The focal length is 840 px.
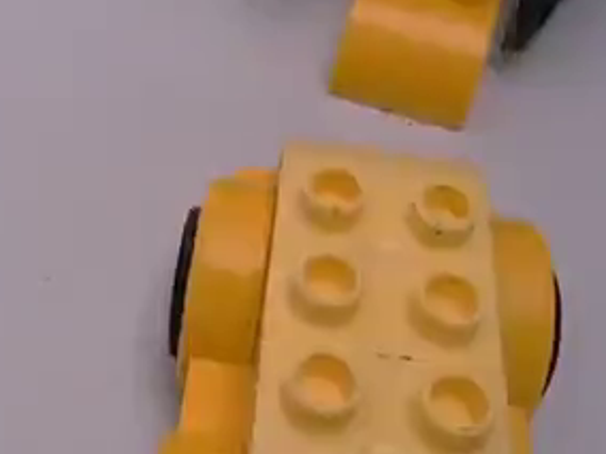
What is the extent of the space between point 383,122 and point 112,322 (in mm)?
82

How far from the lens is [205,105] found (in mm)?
193

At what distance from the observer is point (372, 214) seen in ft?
0.414

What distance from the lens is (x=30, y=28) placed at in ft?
0.664

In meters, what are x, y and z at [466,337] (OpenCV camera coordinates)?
(0.021, 0.015, 0.114)

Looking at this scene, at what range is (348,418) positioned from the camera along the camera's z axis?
0.341ft

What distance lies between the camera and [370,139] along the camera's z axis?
194 mm

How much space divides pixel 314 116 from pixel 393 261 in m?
0.082

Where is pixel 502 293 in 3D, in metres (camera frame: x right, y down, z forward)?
(0.029, 0.010, 0.127)

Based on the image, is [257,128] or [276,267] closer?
[276,267]

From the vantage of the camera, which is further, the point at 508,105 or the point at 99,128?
the point at 508,105

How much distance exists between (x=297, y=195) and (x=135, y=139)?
70 mm

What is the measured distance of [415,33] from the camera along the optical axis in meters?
0.192

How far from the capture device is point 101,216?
0.169 metres

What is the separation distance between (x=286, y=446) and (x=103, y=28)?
139 millimetres

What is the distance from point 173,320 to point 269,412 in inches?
1.67

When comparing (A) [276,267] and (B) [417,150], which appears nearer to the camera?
(A) [276,267]

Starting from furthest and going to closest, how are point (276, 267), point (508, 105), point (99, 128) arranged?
point (508, 105) → point (99, 128) → point (276, 267)

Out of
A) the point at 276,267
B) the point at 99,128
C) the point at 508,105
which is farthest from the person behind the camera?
the point at 508,105

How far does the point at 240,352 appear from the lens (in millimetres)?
125

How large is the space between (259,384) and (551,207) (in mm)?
104

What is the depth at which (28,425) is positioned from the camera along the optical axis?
5.45 inches

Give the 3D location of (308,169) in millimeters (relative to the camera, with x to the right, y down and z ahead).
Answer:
(1, -9, 128)
